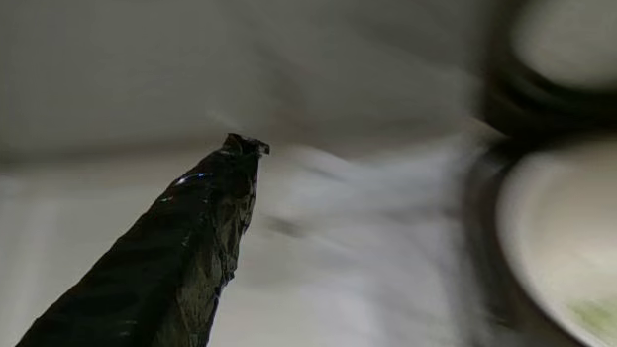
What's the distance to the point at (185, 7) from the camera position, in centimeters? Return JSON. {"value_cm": 63.2}
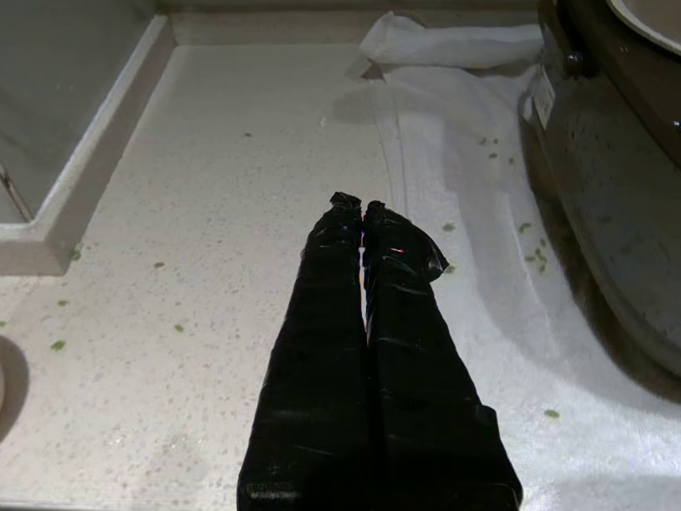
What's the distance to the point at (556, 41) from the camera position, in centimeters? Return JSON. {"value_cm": 36.4}
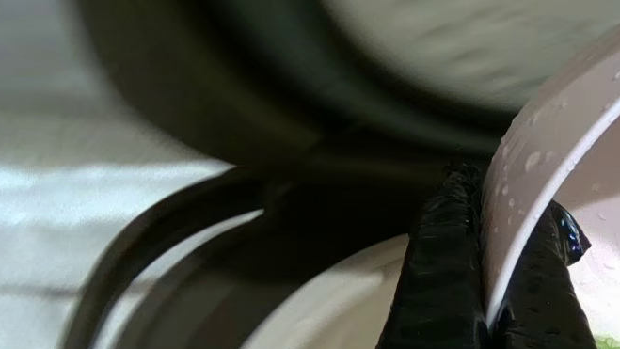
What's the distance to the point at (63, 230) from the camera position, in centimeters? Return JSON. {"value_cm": 34.5}
